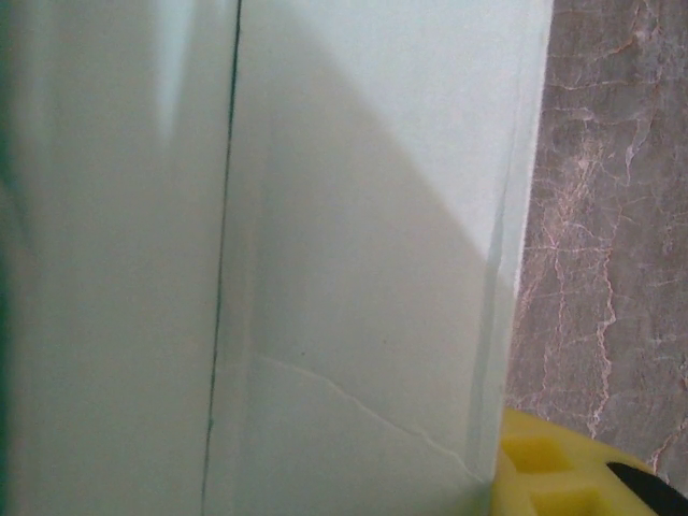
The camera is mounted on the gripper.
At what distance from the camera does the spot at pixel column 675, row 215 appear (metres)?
About 0.157 metres.
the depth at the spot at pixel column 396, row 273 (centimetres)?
Around 5.6 centimetres.
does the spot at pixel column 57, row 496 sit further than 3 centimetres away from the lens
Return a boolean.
True
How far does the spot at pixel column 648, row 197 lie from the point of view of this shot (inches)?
About 6.2 inches from the camera.
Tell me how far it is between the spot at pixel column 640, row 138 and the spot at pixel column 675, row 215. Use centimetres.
approx 3.2 centimetres
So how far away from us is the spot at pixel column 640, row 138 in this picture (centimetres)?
Its depth is about 15.6 centimetres.
